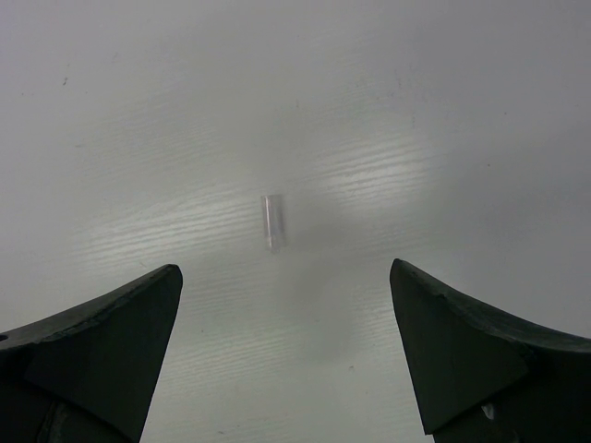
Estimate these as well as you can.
depth of the surface at (226, 159)
Measure in cm.

It's about 27.1cm away.

Distance of the surface at (216, 243) from the lens (cm)?

Roughly 27.5cm from the viewpoint.

For this photo, is the surface at (353, 111) or the surface at (25, 349) closer to the camera?

the surface at (25, 349)

am i right that the surface at (18, 375) is further from camera than the surface at (471, 135)

no

So how far away from us is the surface at (29, 393) in this picture (cm)?

About 6.6cm from the camera.

how far away is the surface at (226, 159) from the surface at (353, 111)
Measure in cm.

~9.9cm

Estimate the true distance between the surface at (29, 393) and the surface at (25, 349). Measure in cm.

My estimate is 0.8cm.

